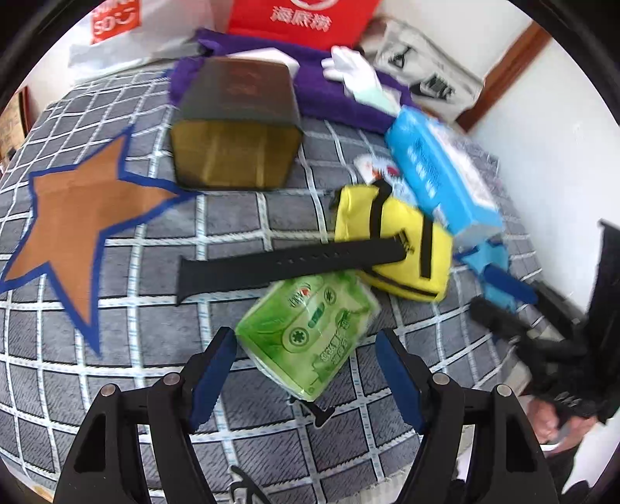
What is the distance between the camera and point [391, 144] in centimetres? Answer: 24.6 centimetres.
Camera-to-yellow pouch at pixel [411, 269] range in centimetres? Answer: 16.4 centimetres.
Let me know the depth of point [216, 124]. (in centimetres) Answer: 10.5 centimetres.
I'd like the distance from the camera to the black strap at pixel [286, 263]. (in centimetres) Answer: 12.6 centimetres.
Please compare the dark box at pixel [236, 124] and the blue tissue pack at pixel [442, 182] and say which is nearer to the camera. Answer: The dark box.
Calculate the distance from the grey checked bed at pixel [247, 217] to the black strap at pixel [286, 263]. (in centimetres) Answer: 5.2 centimetres.
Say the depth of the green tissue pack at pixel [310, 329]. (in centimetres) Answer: 11.5 centimetres.
